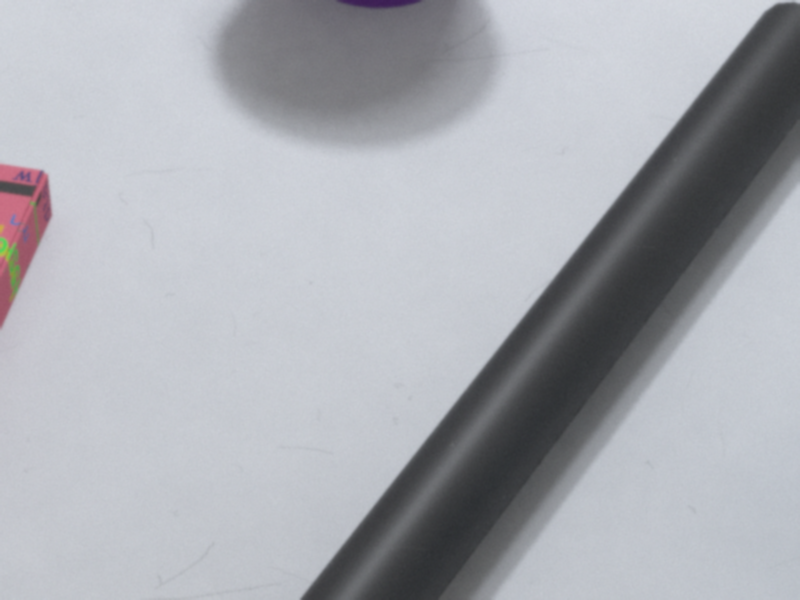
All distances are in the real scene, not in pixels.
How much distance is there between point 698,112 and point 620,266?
0.063 metres

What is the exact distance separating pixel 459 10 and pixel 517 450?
0.621 feet

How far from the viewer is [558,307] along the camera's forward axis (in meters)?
0.801

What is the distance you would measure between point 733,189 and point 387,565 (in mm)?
162

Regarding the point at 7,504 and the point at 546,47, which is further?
the point at 546,47

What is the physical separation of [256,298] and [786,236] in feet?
0.455

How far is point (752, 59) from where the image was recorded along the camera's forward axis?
86.8cm

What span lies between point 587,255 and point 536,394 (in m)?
0.049

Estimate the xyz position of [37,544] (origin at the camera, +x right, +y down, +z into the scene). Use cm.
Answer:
(-8.6, 5.8, 78.1)

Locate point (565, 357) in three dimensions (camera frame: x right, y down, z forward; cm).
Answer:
(4.0, 1.4, 79.2)

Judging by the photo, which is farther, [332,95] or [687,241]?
[332,95]

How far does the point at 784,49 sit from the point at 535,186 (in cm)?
7.5

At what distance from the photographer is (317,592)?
73.9 centimetres

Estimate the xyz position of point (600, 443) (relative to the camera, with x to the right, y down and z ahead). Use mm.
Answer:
(49, 35, 804)

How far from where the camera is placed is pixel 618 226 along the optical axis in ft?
2.697

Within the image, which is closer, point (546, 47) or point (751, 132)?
point (751, 132)

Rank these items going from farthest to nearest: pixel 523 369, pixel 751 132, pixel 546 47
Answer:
pixel 546 47 > pixel 751 132 > pixel 523 369

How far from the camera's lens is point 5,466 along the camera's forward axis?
0.799 metres

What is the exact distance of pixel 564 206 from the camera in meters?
0.865

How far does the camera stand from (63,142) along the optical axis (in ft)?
2.899

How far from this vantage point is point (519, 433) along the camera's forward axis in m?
0.776

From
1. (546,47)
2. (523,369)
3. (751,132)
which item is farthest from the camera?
(546,47)

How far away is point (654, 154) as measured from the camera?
2.783 ft
